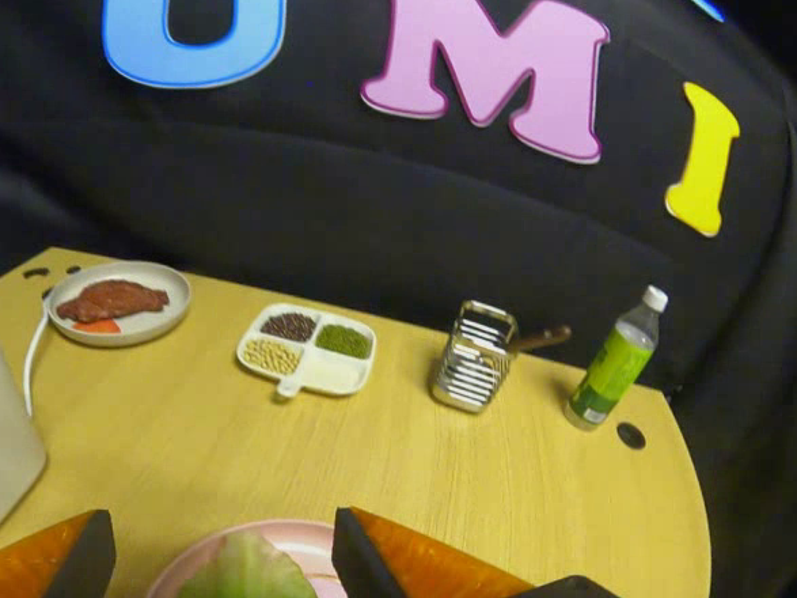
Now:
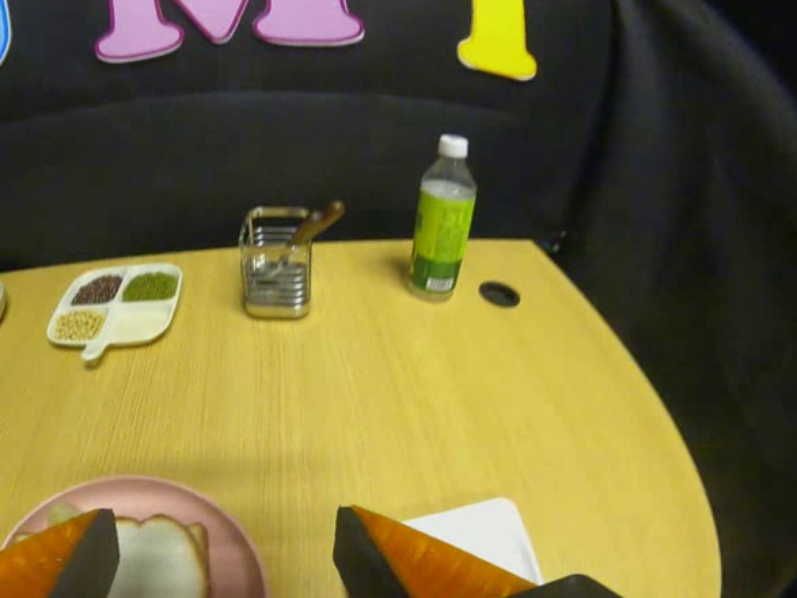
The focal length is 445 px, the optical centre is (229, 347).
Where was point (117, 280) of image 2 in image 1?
[310, 323]
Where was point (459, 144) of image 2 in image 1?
[661, 298]
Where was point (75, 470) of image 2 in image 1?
[249, 502]
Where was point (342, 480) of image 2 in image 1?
hidden
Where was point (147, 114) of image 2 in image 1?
[391, 171]
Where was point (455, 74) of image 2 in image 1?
[655, 215]
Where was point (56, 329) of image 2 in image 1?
[246, 352]
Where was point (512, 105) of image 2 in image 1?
[688, 257]
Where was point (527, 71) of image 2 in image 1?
[712, 228]
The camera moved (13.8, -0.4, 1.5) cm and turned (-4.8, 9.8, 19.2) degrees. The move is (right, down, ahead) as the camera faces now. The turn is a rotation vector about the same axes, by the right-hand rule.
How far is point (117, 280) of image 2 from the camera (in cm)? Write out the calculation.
Match in image 1: (310, 323)
Lens distortion: too large to triangulate
Estimated depth ~ 58.6 cm
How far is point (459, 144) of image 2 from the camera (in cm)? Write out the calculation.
Match in image 1: (661, 298)
Lens distortion: too large to triangulate
Estimated depth ~ 36.6 cm
